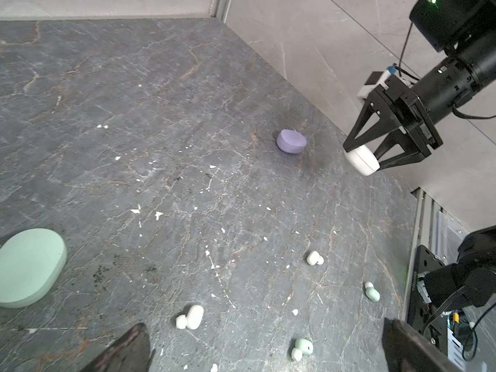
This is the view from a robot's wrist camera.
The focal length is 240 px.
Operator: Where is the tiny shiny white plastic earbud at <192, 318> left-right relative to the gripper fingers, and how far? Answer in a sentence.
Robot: I need to move sideways to line up with the tiny shiny white plastic earbud at <192, 318>, and the move is 0.075 m to the left.
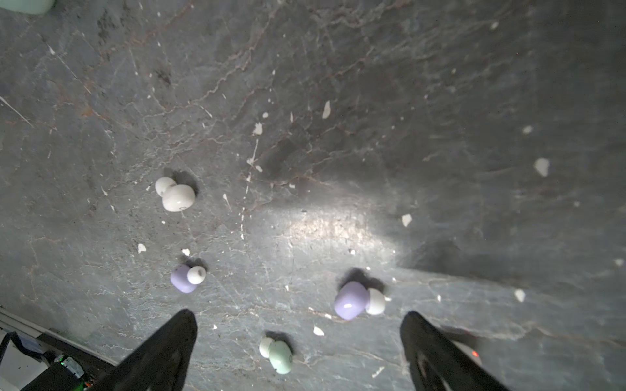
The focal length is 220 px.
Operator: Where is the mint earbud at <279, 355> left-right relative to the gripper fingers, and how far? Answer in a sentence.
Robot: I need to move sideways to line up with the mint earbud at <279, 355>, and the move is 0.013 m to the left.
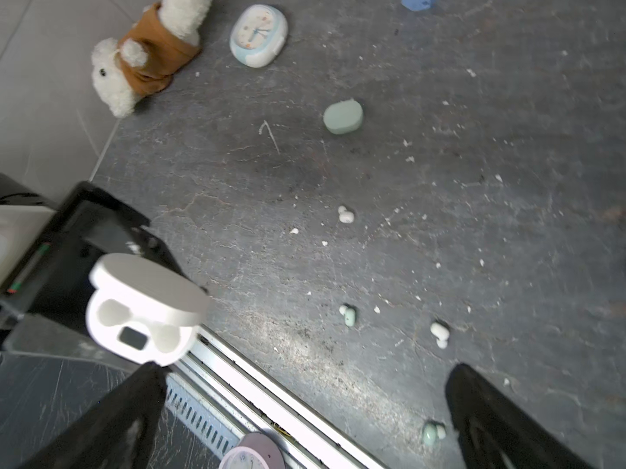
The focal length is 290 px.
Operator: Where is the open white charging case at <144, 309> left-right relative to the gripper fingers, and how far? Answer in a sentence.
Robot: I need to move sideways to line up with the open white charging case at <144, 309>, and the move is 0.083 m to the left.
